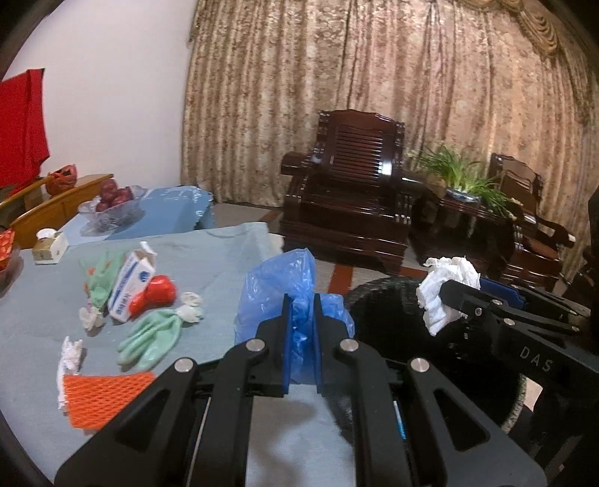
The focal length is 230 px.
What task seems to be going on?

Clearing rubbish off a table

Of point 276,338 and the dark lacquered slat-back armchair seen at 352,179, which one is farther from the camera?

The dark lacquered slat-back armchair seen at 352,179

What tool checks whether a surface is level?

A spirit level

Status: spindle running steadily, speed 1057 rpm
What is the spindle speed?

1057 rpm

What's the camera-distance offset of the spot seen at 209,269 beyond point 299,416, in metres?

0.220 m

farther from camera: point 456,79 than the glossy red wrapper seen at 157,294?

Yes

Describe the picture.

Black grippers work over a cloth-covered table scattered with crumpled items, beside a round bin, with dark wooden chairs, a green plant and patterned curtains behind.

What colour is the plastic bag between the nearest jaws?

The plastic bag is blue.

